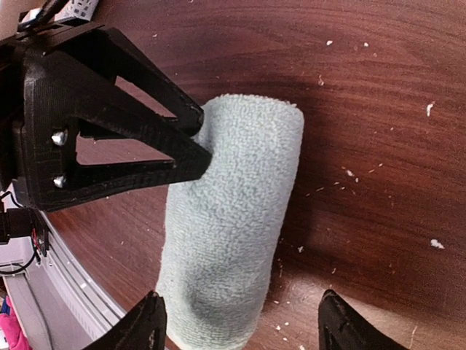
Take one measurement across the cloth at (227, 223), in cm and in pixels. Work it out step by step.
Actual size ≈ 5.9 cm
Edge pixels: (166, 209), (278, 236)
Size in the image = sqrt((278 - 166)^2 + (236 - 209)^2) = 115 px
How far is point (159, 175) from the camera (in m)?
0.104
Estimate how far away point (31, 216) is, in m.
0.382
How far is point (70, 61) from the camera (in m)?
0.066
